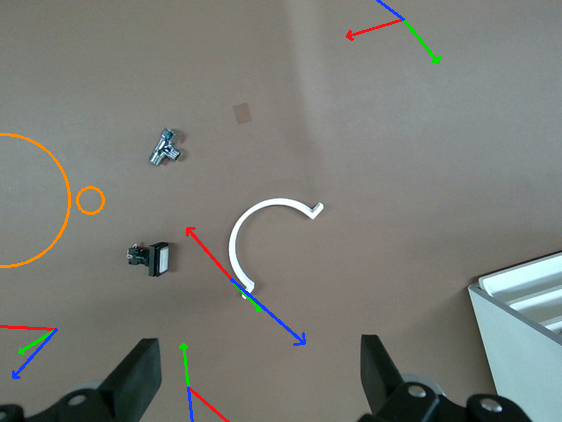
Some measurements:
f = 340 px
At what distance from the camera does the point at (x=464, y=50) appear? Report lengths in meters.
0.527 m

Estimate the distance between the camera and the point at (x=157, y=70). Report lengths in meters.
0.523 m

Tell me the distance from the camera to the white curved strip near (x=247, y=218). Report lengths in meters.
0.555 m

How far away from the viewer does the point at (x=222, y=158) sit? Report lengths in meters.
0.542 m

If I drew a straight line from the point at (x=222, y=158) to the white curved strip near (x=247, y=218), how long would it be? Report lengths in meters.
0.103 m

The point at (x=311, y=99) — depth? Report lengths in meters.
0.533 m

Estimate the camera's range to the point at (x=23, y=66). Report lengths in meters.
0.518 m

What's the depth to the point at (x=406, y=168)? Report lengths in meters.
0.549 m

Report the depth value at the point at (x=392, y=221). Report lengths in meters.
0.560 m

